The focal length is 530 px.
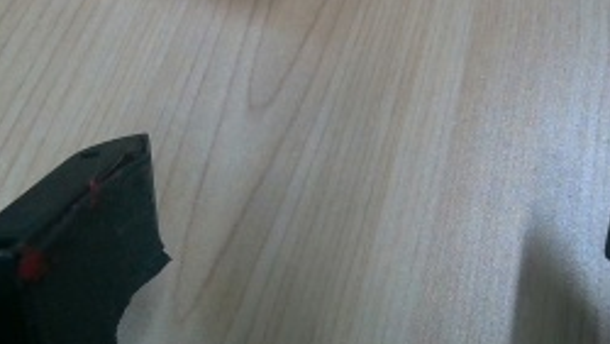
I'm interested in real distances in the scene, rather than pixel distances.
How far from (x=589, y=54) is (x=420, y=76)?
43 millimetres

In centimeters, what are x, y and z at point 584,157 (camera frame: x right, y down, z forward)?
(6.4, -0.3, 11.7)

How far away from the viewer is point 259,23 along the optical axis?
14.0 cm

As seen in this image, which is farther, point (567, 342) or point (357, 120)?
point (357, 120)

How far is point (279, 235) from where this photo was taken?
11.7cm

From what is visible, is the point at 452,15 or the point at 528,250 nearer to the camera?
the point at 528,250

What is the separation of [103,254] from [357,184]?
0.06 meters

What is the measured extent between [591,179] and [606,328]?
0.03m

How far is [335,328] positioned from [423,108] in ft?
0.18

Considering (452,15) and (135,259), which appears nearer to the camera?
(135,259)

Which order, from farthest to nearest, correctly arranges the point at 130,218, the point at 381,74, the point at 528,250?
the point at 381,74, the point at 528,250, the point at 130,218

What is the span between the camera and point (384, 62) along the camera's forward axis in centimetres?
13.2

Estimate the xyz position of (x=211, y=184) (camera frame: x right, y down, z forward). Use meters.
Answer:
(-0.021, 0.003, 0.124)

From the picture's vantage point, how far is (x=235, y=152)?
126 millimetres

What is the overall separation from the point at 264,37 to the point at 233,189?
0.04 meters

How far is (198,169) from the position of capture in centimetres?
12.5

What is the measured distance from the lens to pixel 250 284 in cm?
11.4

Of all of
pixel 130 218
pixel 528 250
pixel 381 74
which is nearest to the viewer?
pixel 130 218

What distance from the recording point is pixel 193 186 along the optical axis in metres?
0.12

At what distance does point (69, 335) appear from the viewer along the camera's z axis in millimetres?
74

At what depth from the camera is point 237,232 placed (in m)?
0.12

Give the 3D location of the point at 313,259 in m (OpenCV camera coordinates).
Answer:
(0.002, 0.019, 0.114)
